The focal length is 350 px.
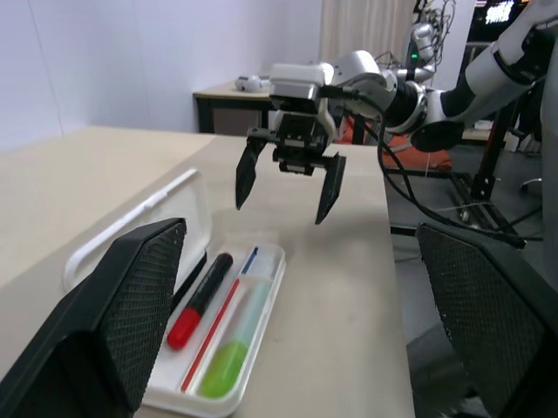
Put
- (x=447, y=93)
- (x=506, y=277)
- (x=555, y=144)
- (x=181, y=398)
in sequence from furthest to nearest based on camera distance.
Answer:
(x=447, y=93), (x=555, y=144), (x=181, y=398), (x=506, y=277)

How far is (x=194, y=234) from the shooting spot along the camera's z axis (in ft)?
1.169

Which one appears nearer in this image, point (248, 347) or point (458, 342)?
point (458, 342)

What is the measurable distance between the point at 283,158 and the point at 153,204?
0.561 ft

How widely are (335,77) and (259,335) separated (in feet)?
0.985

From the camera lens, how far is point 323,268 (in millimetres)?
380

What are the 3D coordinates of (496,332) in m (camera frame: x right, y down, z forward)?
(0.043, 0.024, 0.068)

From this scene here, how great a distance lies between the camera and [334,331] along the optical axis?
0.298 m

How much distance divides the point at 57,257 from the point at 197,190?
0.197 m

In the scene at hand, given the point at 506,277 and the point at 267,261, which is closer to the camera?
the point at 506,277

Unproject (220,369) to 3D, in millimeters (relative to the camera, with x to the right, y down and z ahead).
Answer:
(-41, 113, 242)

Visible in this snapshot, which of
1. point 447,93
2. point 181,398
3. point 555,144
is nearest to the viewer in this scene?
point 181,398

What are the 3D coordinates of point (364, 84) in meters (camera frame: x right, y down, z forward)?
(0.102, -0.150, 0.408)

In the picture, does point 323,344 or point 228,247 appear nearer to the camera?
point 323,344

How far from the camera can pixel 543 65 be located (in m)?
0.364

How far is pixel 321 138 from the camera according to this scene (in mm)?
380

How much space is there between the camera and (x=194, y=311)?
0.295 m

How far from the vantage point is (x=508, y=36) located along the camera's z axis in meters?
0.379

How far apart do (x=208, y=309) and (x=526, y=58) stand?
0.423m

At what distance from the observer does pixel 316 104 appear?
334 millimetres

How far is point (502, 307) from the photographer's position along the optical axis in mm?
65

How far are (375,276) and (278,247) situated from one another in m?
0.112

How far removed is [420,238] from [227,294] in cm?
25.5
